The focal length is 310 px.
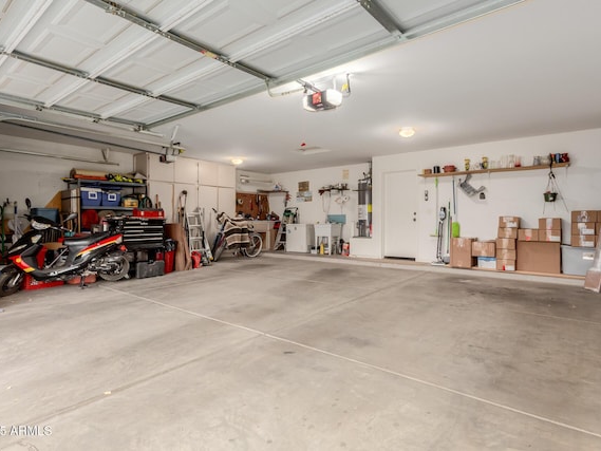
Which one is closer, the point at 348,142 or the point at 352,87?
the point at 352,87

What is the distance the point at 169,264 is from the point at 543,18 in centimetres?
671

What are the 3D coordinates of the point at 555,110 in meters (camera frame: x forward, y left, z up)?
(4.36, -3.69, 1.67)

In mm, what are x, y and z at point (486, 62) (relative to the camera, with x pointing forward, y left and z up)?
(3057, -1872, 1635)

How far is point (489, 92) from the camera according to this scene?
3785mm

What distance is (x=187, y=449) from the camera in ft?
4.76

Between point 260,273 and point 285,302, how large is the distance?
2.31 m

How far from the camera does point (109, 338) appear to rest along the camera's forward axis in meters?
2.90

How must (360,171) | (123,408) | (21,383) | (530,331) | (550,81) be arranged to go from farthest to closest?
(360,171), (550,81), (530,331), (21,383), (123,408)

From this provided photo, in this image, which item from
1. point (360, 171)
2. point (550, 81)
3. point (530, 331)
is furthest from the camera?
point (360, 171)

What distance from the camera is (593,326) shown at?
294 centimetres

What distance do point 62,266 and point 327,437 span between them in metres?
4.96

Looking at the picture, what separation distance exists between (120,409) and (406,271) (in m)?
5.52

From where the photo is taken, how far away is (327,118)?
16.1 feet

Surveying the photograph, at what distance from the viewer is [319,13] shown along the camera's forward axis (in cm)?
224

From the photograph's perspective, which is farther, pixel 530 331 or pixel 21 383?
pixel 530 331

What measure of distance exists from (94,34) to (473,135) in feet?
19.3

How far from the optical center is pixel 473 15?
2.17 m

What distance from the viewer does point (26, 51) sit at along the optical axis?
289 centimetres

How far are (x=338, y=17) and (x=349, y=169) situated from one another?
22.5ft

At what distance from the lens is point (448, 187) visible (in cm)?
681

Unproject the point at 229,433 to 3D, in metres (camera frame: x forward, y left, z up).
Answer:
(1.55, 0.34, -1.02)

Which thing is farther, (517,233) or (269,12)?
(517,233)
